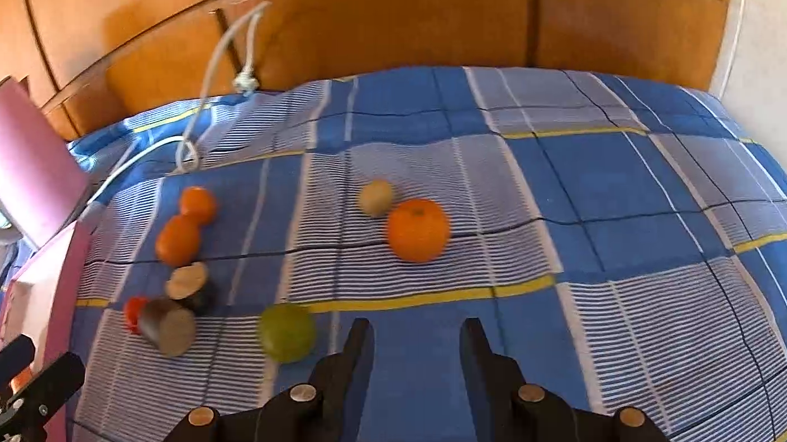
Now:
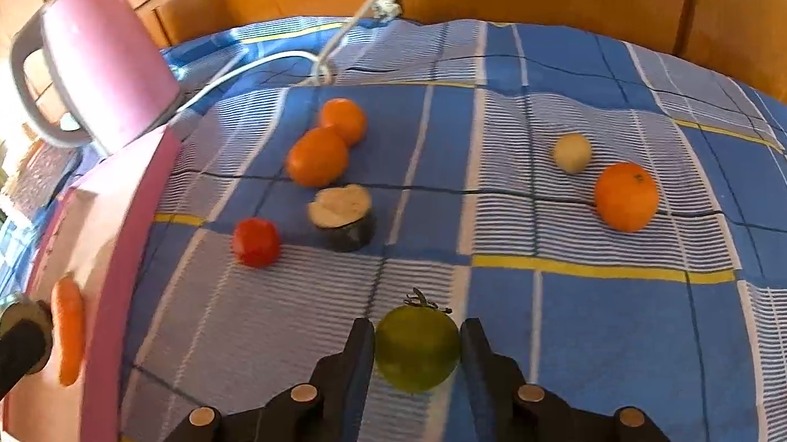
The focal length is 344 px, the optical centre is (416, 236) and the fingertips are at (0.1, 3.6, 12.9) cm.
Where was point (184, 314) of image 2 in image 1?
[101, 377]
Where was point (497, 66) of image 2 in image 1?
[329, 126]
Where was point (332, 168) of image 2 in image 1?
[186, 250]
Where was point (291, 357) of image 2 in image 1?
[169, 400]
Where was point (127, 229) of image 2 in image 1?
[55, 314]
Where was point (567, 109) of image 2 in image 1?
[385, 154]
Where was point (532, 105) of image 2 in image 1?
[351, 159]
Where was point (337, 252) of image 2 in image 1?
[194, 316]
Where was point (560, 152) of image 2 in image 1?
[365, 200]
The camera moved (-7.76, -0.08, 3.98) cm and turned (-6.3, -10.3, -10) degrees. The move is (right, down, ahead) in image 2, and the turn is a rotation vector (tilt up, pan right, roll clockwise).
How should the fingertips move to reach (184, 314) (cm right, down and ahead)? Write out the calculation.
In image 1: (101, 377)
Lens distortion: too large to triangulate
Depth by eye ≈ 16.6 cm
Right of the camera ≈ -13.8 cm
Down from the camera ≈ 4.6 cm
Offset = (right, down, depth) - fingertips = (-13.8, 4.6, 16.6) - (0.1, 3.6, 12.9) = (-13.9, 1.0, 3.7) cm
Between the fingers? no
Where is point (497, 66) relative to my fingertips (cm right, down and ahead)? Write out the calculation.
In image 1: (329, 126)
Lens distortion: too large to triangulate
Depth by eye ≈ 26.5 cm
Right of the camera ≈ 7.0 cm
Down from the camera ≈ -14.7 cm
Offset = (right, down, depth) - fingertips = (7.0, -14.7, 26.5) - (0.1, 3.6, 12.9) = (6.9, -18.3, 13.6) cm
Between the fingers? no
